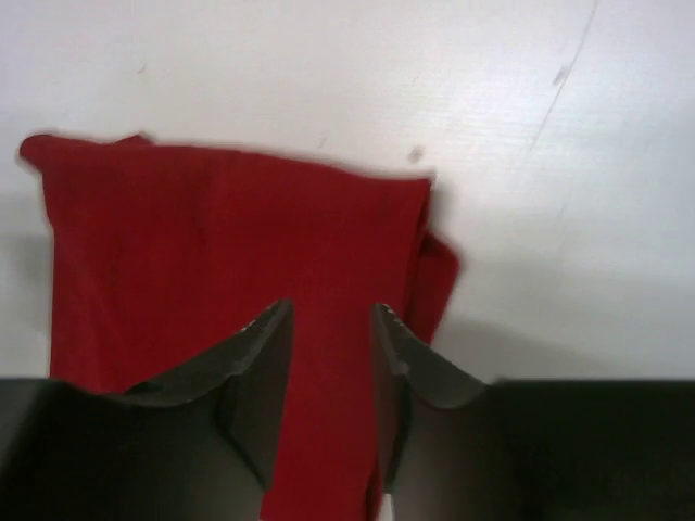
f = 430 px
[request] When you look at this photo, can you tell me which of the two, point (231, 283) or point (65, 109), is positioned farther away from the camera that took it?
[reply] point (65, 109)
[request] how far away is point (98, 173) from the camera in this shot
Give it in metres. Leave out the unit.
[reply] 0.301
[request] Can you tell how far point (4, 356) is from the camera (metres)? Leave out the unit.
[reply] 0.401
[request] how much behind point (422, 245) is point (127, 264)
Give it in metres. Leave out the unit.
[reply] 0.089
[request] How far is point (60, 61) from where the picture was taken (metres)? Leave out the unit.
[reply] 0.324
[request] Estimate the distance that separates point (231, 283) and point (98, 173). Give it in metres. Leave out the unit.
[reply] 0.137
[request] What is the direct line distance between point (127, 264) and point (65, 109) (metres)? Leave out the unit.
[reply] 0.137
